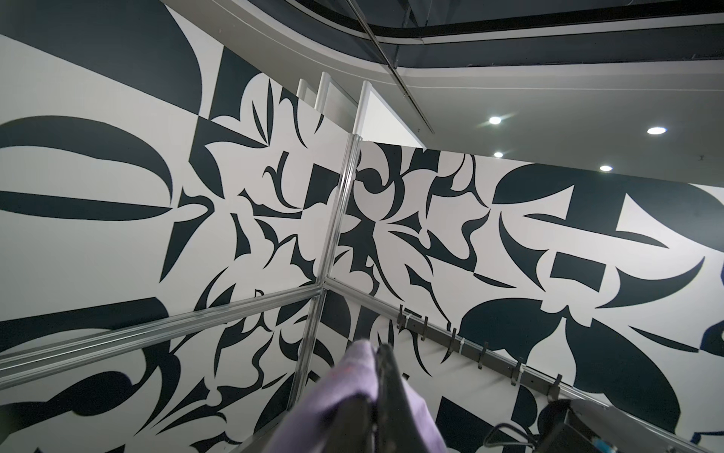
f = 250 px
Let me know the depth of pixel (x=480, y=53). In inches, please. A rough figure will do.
Its depth is about 88 inches.
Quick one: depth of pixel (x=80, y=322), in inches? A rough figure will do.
Around 16 inches.
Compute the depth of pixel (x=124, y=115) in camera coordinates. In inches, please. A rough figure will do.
The depth is 15 inches.
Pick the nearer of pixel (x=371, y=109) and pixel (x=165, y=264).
Pixel (x=165, y=264), by the look of it.
